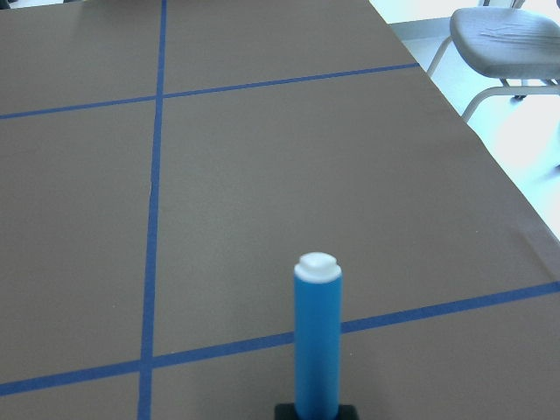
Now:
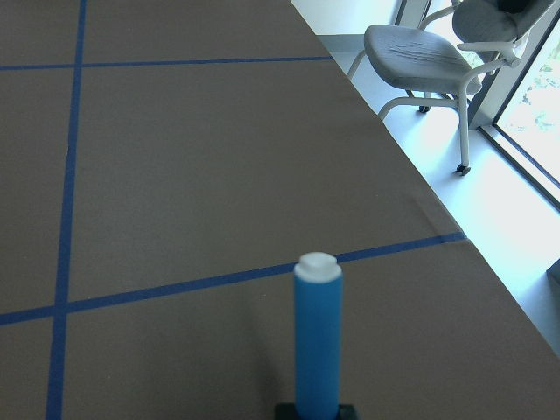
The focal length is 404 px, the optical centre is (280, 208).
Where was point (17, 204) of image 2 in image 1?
[106, 249]
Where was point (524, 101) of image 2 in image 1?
out of view
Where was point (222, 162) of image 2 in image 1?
[301, 196]
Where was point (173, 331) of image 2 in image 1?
[255, 393]
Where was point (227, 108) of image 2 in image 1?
[305, 133]
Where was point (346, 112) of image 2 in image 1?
[436, 129]
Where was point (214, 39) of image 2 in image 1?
[290, 55]
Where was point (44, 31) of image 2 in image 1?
[128, 63]
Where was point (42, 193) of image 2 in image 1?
[128, 237]
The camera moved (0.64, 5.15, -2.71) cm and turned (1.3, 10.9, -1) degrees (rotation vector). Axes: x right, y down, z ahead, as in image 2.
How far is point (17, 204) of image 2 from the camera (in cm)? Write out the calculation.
In image 1: (106, 249)
Lens distortion: small
Corrected for the turn = (106, 249) rotated by (-1.3, -10.9, 1) degrees = (4, 259)
Parallax in y = 259 - 204 = 55 px
Pixels from centre = 259 - 208 = 51 px
Depth = (focal length * move down - pixels from centre * move ahead) / parallax = (404 * 5.15 - 51 * (-2.71)) / 55 = (2080.6 - (-138.21)) / 55 = 2218.81 / 55 = 40.3 cm
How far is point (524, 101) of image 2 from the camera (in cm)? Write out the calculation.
In image 1: out of view, so can't triangulate
Estimated depth ≈ 204.1 cm
